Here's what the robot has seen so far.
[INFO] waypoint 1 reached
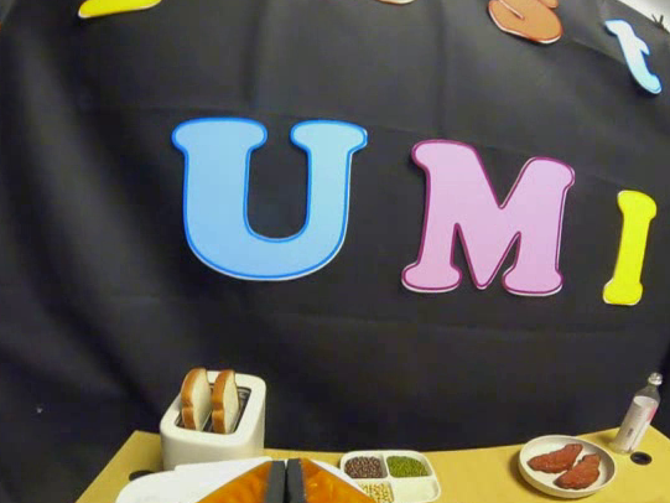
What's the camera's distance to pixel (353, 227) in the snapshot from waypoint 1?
approximately 0.660 m
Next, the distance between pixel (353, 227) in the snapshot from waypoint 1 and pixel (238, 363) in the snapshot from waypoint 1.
approximately 0.338 m
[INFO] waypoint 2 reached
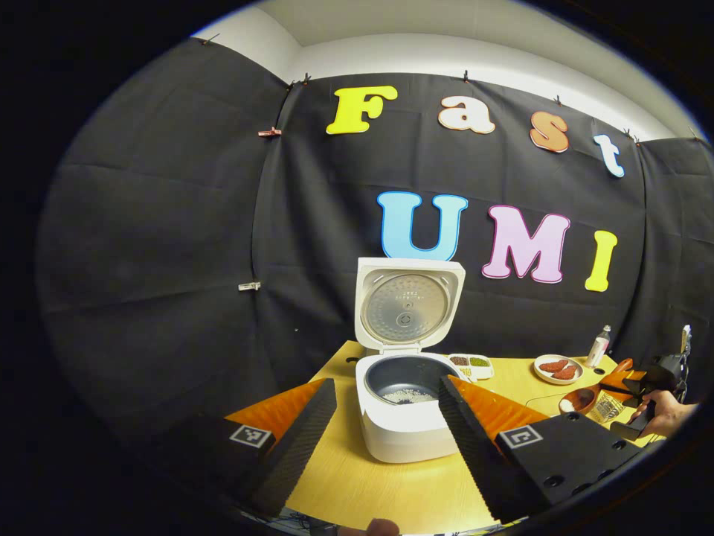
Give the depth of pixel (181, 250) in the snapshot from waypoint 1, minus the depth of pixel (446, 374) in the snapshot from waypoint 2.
0.169 m
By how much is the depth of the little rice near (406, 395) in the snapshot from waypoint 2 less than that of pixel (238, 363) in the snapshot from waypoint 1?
0.175 m
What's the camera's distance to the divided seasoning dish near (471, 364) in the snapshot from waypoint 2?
approximately 0.674 m
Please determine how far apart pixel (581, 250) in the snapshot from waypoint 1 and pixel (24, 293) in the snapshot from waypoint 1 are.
approximately 1.088 m
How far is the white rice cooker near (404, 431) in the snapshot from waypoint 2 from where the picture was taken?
approximately 0.253 m
